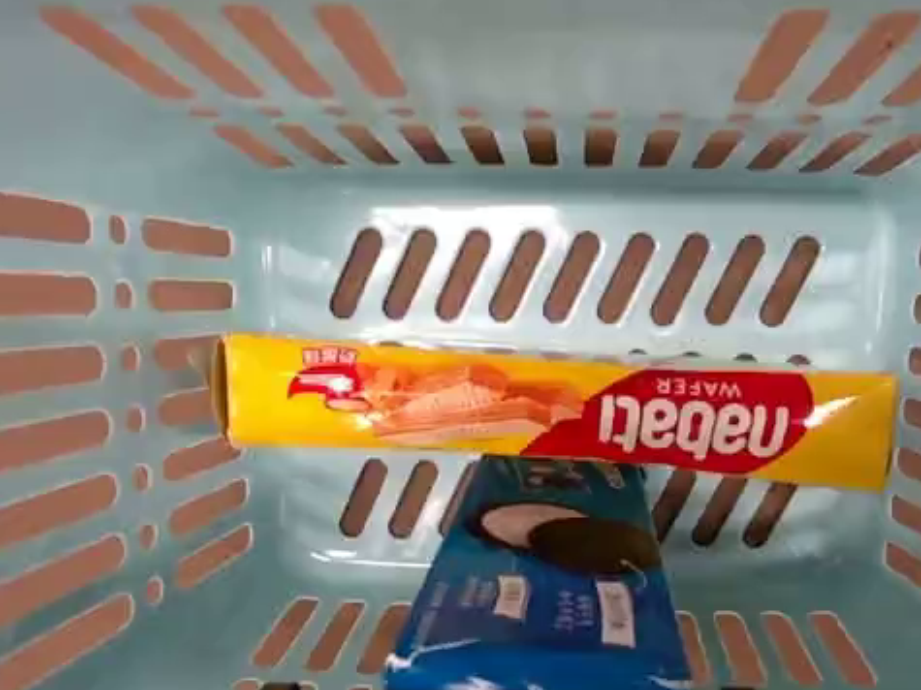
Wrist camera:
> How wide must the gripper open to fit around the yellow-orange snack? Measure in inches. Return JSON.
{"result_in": 1.1}
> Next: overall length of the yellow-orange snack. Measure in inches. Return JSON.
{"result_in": 7.8}
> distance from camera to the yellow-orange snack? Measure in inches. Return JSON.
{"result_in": 8.4}
